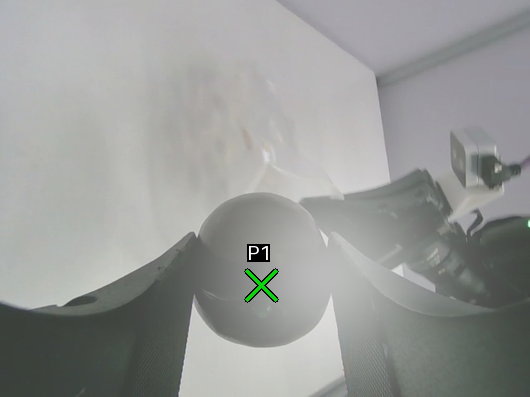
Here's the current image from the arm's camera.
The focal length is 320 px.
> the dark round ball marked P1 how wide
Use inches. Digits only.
1.9
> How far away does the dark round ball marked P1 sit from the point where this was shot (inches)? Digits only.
4.6
